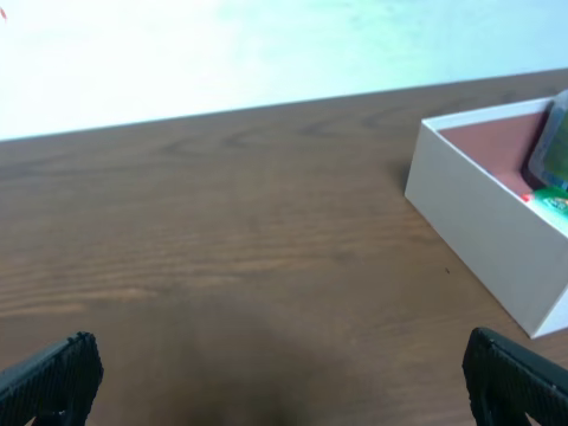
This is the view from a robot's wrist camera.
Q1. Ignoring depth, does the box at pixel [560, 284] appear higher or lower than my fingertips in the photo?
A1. Higher

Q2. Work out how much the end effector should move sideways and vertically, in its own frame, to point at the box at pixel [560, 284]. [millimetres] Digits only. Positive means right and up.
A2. 193, -83

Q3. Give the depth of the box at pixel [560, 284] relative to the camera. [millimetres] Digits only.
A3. 256

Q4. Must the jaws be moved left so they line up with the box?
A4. No

